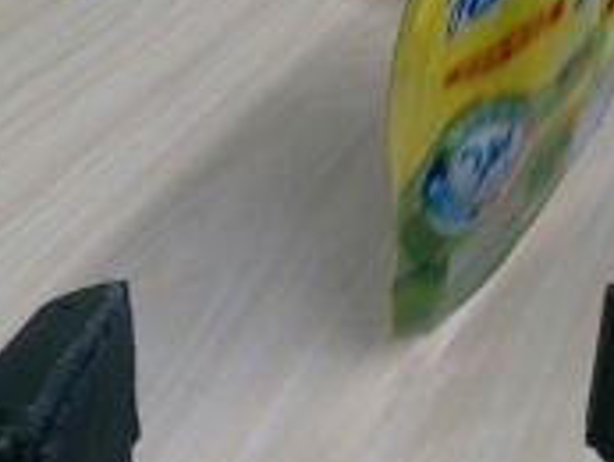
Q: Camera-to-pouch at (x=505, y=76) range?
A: The pouch at (x=505, y=76) sits about 20.3 centimetres away.
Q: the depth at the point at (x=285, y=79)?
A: Approximately 38.2 centimetres.
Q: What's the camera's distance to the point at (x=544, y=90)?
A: Depth: 22.1 centimetres.
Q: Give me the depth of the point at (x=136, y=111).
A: The camera is 35.5 centimetres from the point at (x=136, y=111).
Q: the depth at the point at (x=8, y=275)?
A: Looks like 28.8 centimetres.
